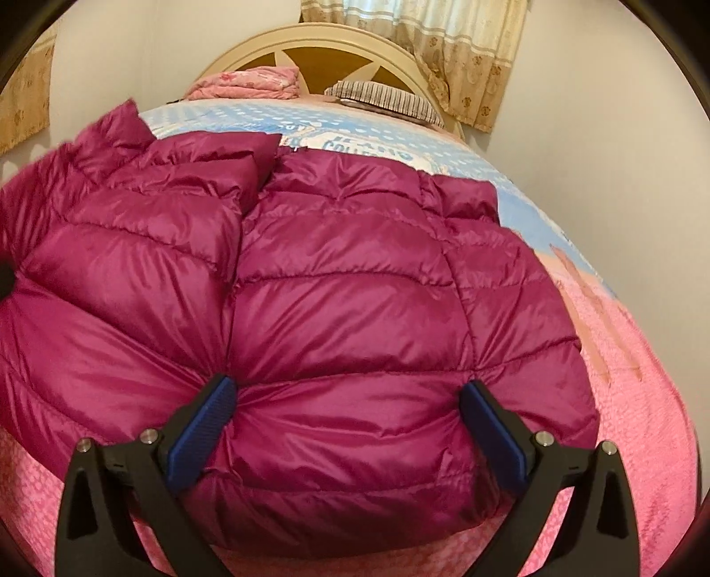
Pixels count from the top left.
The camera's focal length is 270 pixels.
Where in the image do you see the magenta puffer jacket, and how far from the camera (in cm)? column 346, row 284, 11.5 centimeters
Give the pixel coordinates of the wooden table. Not in frame
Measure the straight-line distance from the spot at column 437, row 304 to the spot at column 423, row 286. Around 1.1 centimeters
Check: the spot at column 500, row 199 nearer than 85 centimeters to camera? Yes
